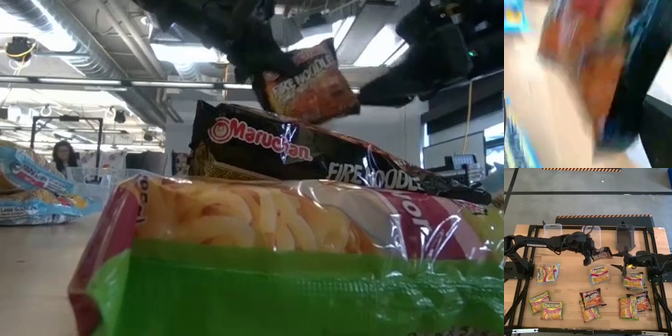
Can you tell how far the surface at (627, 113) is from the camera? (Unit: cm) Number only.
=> 9.8
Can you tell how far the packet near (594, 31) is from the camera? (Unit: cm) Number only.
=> 10.3
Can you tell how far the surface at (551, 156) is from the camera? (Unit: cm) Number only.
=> 28.5
